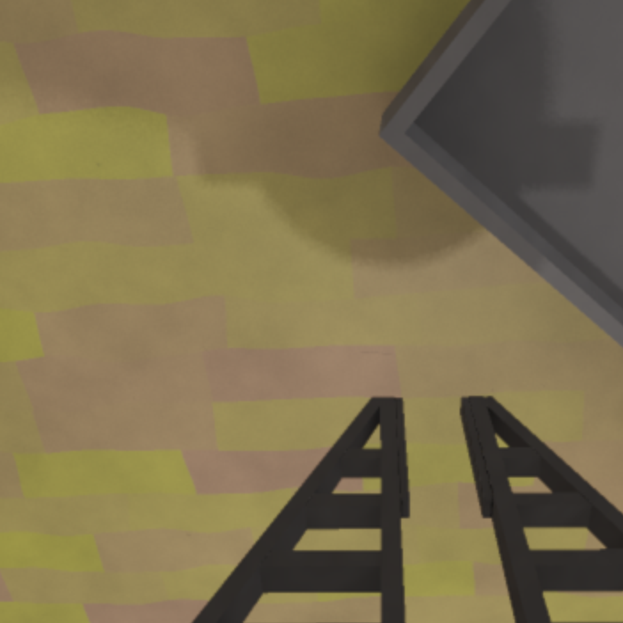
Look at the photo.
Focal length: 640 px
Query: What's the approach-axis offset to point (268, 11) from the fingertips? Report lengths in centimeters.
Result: ~11.5 cm
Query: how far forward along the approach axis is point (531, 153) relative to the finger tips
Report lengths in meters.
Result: ~0.109 m
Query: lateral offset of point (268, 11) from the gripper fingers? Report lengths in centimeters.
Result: left by 4.4 cm
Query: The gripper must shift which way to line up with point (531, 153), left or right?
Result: right
